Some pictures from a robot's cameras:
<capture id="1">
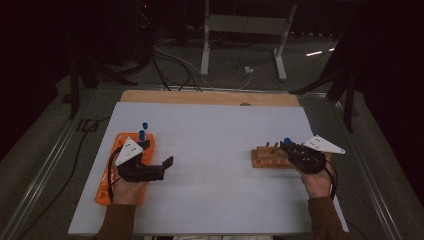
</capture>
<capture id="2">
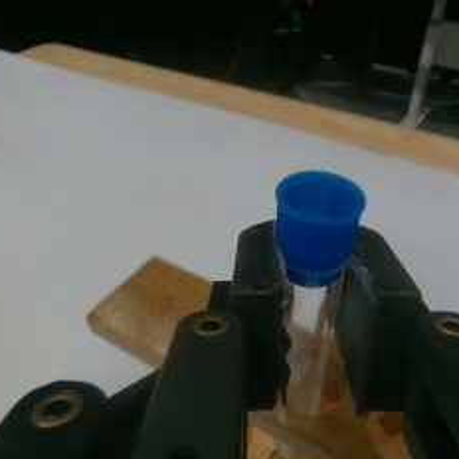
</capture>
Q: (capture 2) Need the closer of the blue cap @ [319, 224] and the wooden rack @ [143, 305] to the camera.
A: The blue cap.
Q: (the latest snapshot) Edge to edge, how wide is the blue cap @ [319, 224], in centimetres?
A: 1.3 cm.
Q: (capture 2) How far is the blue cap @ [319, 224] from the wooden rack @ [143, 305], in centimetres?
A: 9.9 cm.
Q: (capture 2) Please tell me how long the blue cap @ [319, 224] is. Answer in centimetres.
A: 2.0 cm.
